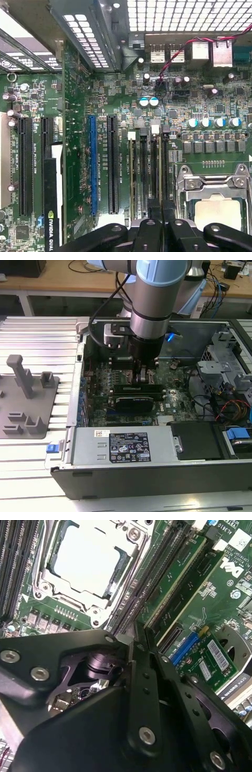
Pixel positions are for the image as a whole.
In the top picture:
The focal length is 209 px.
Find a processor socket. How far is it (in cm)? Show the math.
Position in the image: (216, 202)
Endpoints: (194, 212), (240, 212)
Span in pixels = 240 - 194 = 46 px
Real span ≈ 4.3 cm
Depth = focal length * real span / span in pixels = 209 * 4.3 / 46 = 19.5 cm
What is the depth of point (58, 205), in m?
0.13
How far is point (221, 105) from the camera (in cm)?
20.2
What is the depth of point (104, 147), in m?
0.20
